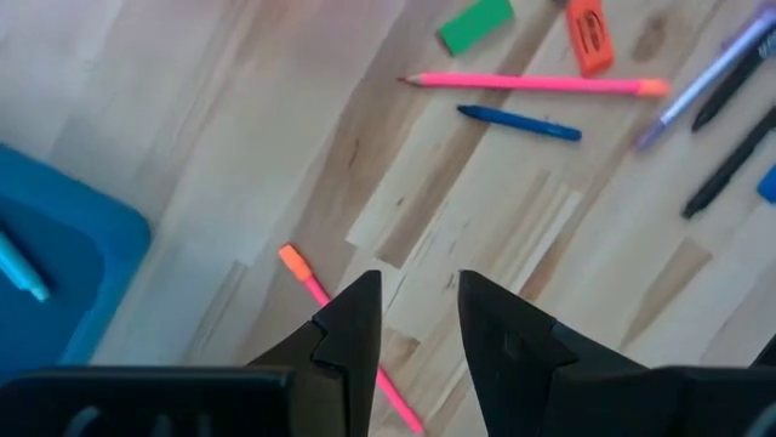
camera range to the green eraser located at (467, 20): 24 cm
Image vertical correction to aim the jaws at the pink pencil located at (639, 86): up
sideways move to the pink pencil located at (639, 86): 16 cm right
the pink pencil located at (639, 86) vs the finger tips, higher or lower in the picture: higher
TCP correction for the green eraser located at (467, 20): 4 cm right / 9 cm up
